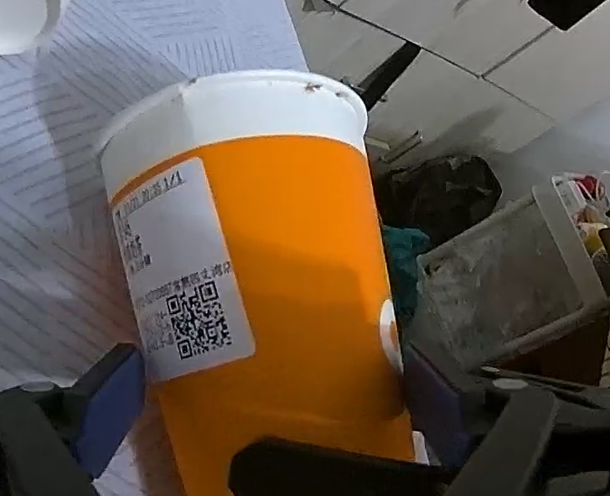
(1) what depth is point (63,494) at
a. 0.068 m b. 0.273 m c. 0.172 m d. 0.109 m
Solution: a
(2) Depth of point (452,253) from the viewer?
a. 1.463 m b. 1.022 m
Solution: b
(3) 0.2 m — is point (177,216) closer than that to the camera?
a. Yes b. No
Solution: a
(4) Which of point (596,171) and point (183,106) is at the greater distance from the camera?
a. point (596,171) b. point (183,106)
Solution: a
